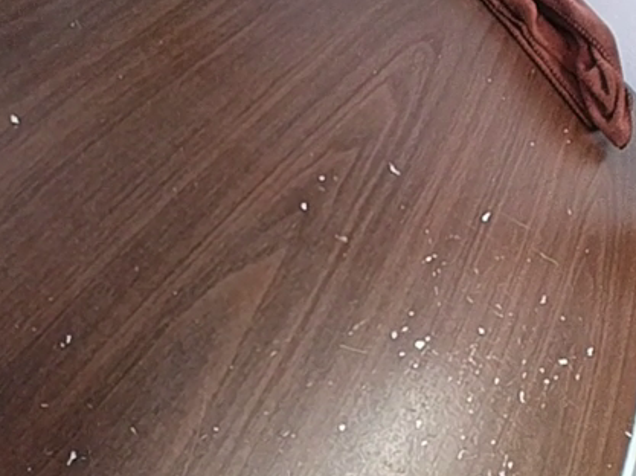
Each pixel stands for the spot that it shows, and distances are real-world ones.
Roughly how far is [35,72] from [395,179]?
0.206 metres

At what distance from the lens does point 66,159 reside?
0.712ft

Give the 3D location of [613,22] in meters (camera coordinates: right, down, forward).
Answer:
(0.372, -0.273, 0.536)

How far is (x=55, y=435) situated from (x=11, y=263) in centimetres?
7.5

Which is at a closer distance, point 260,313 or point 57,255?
point 57,255

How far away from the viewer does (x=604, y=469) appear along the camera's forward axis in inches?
10.83

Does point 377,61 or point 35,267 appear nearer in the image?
point 35,267

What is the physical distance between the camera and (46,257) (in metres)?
0.196

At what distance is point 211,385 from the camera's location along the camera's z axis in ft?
0.666

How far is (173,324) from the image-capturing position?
0.207 meters

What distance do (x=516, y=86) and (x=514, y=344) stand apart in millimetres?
226

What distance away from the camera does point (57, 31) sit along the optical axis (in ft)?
0.802

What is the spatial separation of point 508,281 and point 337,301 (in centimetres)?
12.0

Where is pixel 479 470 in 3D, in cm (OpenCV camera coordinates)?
(8.6, 11.8, 23.8)

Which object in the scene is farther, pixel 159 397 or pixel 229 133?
pixel 229 133

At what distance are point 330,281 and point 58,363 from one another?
0.426 ft

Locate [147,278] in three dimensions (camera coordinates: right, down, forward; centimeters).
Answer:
(-7.3, 1.7, 21.1)

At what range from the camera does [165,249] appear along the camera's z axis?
0.219m

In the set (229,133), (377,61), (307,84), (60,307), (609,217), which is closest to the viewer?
(60,307)

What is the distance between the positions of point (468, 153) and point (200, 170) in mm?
181

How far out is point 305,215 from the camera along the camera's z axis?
0.841 ft

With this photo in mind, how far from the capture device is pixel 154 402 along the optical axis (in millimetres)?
191

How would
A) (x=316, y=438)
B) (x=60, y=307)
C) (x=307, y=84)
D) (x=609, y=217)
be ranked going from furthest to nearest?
(x=609, y=217)
(x=307, y=84)
(x=316, y=438)
(x=60, y=307)
